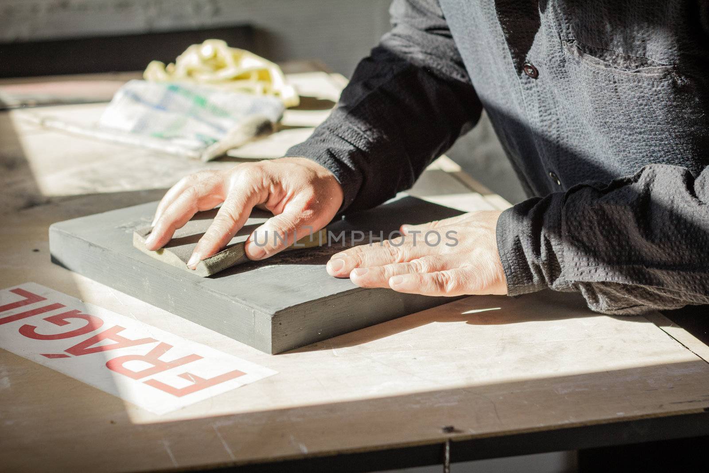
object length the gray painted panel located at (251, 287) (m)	0.383
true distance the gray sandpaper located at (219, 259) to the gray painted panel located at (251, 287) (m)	0.047
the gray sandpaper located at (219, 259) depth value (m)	1.037
